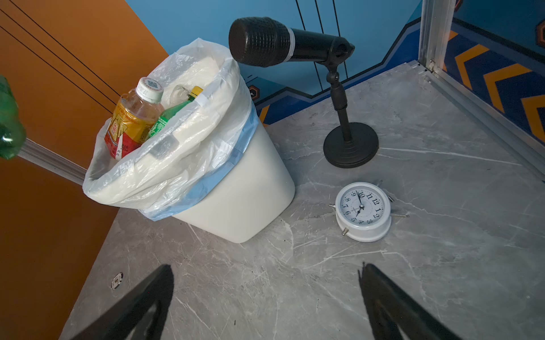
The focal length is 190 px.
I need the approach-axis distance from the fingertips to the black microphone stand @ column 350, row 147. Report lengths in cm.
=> About 32.0 centimeters
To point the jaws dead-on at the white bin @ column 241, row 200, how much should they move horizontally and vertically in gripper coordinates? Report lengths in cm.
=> Left by 3.7 centimeters / down by 10.3 centimeters
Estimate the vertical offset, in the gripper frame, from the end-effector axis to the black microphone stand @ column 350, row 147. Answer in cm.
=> Down by 6.6 centimeters
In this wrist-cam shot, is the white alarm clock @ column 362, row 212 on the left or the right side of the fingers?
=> Right
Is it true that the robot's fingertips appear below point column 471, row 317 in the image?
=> No
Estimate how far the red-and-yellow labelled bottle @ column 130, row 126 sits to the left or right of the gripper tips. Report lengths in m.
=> Left by 0.186 meters
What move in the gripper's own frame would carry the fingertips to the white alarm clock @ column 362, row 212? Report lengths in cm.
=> Right by 16.1 centimeters / down by 11.8 centimeters / forward by 18.4 centimeters
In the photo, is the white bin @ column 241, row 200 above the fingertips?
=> Yes
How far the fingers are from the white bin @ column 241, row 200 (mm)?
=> About 225 millimeters
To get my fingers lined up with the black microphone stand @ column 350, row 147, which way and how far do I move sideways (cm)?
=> Right by 18.6 centimeters
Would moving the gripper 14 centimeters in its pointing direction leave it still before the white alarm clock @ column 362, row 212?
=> Yes
